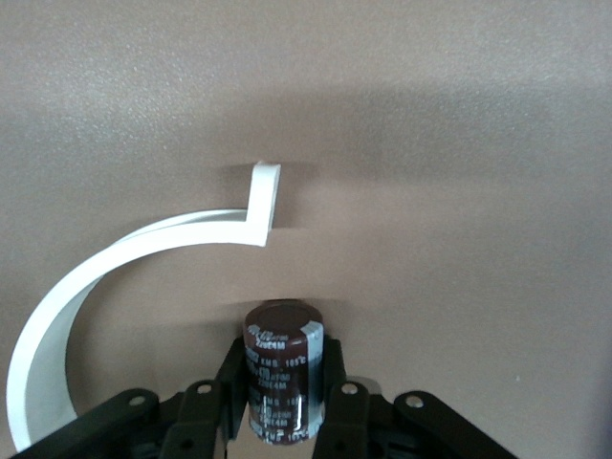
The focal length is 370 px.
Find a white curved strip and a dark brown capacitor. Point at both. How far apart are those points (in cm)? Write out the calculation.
White curved strip: pixel (106, 263), depth ≈ 12.4 cm
Dark brown capacitor: pixel (282, 371), depth ≈ 12.7 cm
Gap in the image plane ≈ 7.0 cm
Depth gap = 12.7 − 12.4 = 0.3 cm
Distance = √(gap in the image plane² + depth gap²) = √(7.0² + 0.3²) = 7.0 cm
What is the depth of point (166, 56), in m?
0.12
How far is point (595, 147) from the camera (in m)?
0.14
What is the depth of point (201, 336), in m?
0.15
